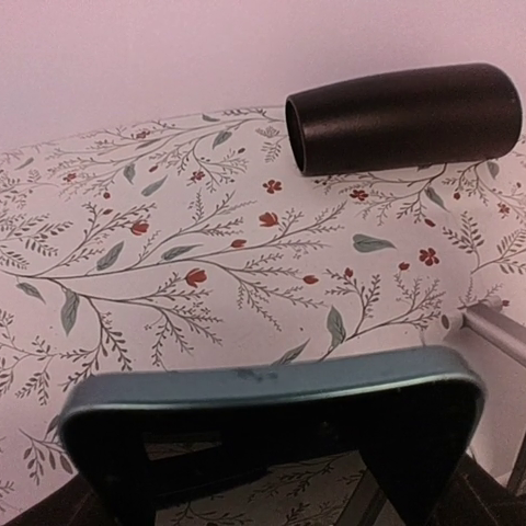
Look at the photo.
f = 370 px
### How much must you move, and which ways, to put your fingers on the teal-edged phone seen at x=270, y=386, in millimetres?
2mm to the left; 45mm up; 20mm back

